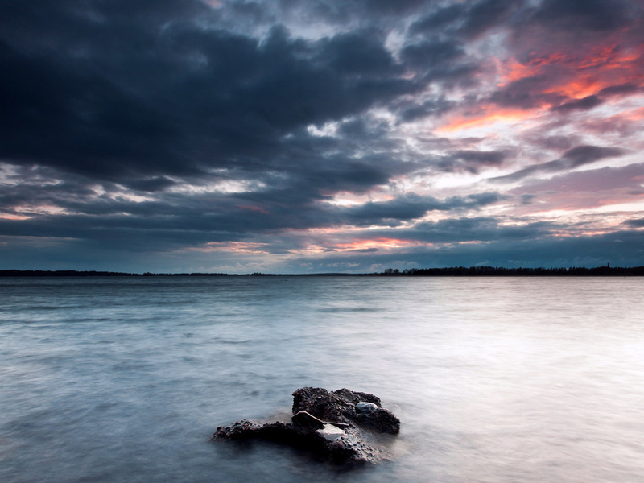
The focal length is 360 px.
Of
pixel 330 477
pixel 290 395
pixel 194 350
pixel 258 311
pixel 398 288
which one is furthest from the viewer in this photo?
pixel 398 288

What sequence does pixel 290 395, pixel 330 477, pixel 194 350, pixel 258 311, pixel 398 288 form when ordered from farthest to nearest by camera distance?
1. pixel 398 288
2. pixel 258 311
3. pixel 194 350
4. pixel 290 395
5. pixel 330 477

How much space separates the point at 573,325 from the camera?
50.4 ft

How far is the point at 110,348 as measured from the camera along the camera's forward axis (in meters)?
10.8

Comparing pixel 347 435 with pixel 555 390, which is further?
pixel 555 390

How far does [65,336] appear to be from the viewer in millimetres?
12859

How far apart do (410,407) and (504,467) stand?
6.42 feet

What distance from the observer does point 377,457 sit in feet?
11.8

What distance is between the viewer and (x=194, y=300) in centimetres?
3434

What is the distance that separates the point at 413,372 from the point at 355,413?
12.9 ft

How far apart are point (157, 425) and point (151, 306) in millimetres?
25431

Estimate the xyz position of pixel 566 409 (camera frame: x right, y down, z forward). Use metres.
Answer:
(3.60, 2.47, 5.37)

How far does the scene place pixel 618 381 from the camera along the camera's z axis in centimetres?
709

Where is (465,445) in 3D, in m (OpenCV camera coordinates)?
(1.60, 2.28, 4.07)

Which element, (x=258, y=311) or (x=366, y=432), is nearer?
(x=366, y=432)

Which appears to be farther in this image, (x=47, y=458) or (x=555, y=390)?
(x=555, y=390)

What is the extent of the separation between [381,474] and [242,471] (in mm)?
1311

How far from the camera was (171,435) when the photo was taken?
4.36 metres

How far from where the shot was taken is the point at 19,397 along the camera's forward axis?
6086 mm

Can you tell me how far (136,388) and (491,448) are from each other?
227 inches

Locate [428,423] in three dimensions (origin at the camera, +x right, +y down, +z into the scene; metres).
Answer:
(1.40, 2.38, 4.77)

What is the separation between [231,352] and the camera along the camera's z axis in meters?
10.3

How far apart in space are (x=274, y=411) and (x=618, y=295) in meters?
47.4
